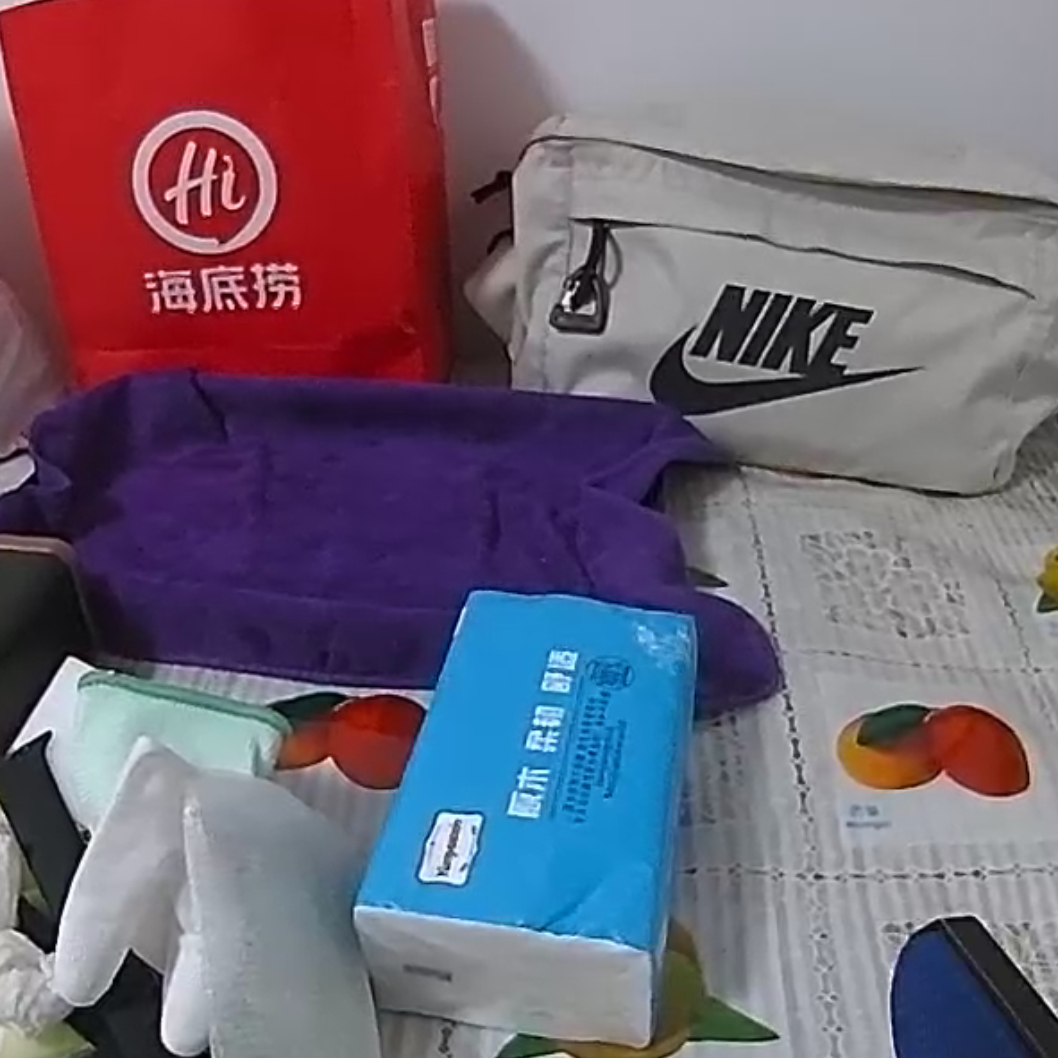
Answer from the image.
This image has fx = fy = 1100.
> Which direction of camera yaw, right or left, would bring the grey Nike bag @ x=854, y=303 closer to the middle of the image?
right
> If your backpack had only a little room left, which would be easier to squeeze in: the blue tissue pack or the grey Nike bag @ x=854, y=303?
the blue tissue pack
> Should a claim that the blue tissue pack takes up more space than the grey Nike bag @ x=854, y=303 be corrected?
yes
